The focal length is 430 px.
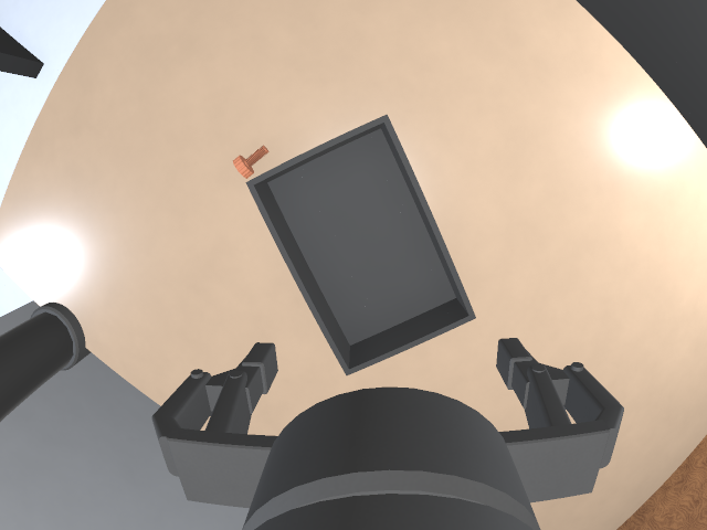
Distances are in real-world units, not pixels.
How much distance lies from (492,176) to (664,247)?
0.257 metres

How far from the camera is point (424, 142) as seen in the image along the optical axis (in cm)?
42.7

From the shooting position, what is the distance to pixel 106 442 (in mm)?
577

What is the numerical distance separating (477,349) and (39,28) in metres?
1.800

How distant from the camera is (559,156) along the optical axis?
0.426 metres

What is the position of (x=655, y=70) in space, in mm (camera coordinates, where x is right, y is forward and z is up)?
(497, 541, 329)

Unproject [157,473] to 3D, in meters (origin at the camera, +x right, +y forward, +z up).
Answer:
(-0.325, 0.598, -0.336)

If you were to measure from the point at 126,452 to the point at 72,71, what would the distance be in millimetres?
562

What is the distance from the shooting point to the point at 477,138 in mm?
424

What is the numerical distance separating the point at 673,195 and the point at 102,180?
0.694 meters

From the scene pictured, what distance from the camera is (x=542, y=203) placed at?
43.8cm

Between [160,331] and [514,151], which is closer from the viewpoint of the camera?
[514,151]

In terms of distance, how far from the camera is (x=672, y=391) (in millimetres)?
493

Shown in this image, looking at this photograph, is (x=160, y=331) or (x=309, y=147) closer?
(x=309, y=147)

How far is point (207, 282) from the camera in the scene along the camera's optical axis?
1.522 ft

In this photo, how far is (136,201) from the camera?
1.458 ft
